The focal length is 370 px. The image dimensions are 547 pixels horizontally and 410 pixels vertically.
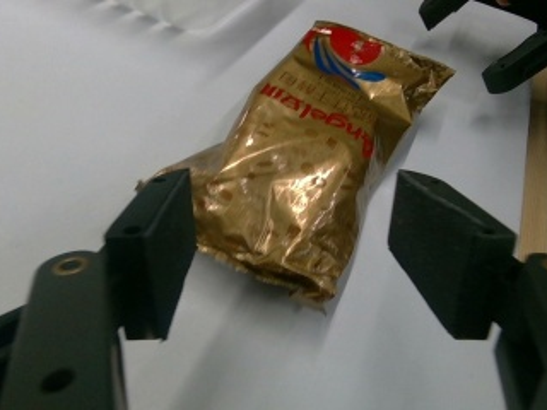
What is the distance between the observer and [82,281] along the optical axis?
0.225 ft

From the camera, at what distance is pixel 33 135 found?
7.63 inches

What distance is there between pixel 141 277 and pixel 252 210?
80 millimetres

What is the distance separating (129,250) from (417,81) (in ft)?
0.654

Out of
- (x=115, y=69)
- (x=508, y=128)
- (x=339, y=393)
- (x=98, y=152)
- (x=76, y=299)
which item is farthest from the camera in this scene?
(x=508, y=128)

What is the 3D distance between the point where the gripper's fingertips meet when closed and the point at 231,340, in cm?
6.6

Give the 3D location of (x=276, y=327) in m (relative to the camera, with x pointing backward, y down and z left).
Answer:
(-0.151, 0.050, -0.001)

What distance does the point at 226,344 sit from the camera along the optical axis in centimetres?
14.3

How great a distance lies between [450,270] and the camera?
0.274 feet

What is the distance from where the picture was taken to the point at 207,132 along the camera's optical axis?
215mm

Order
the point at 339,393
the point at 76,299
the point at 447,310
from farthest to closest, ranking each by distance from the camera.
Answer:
the point at 339,393 → the point at 447,310 → the point at 76,299

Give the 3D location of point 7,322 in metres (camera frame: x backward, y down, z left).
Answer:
(-0.067, 0.022, 0.049)

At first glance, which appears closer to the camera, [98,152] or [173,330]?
[173,330]

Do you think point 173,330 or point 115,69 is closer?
point 173,330

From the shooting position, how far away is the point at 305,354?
14.5cm

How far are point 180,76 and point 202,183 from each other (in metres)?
0.120

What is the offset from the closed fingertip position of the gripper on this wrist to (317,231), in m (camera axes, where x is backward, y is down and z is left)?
(-0.041, 0.009, -0.009)

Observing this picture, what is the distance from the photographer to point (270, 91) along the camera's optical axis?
0.188 metres

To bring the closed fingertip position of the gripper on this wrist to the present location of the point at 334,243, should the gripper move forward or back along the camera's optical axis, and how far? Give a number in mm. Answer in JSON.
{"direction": "forward", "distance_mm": 42}

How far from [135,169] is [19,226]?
2.26 inches

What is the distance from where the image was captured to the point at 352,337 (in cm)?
15.3

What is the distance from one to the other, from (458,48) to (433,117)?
0.114 metres

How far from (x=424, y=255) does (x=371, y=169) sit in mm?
96

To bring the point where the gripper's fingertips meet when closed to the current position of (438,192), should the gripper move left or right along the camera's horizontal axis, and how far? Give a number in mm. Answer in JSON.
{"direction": "right", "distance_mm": 33}

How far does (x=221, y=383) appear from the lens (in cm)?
13.5

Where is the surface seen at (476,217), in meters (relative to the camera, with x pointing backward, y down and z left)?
(-0.081, 0.003, -0.044)

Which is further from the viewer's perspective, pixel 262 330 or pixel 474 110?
pixel 474 110
